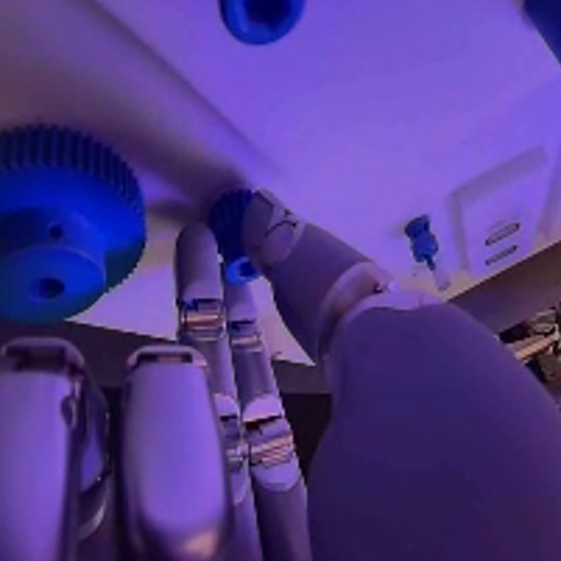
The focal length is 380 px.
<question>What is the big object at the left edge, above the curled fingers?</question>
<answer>A large blue gear</answer>
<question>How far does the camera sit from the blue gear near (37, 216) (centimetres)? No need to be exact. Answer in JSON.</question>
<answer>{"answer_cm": 9}</answer>
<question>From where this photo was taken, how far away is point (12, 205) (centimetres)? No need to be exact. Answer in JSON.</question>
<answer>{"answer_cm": 8}</answer>
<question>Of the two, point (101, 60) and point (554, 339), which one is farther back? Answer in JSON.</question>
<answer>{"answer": "point (554, 339)"}</answer>
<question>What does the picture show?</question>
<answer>A robotic hand grips a small blue gear above a pale surface, with a larger blue gear and other blue parts nearby, under purple light.</answer>
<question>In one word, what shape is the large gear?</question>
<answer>Round</answer>
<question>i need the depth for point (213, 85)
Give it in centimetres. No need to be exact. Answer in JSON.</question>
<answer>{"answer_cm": 8}</answer>
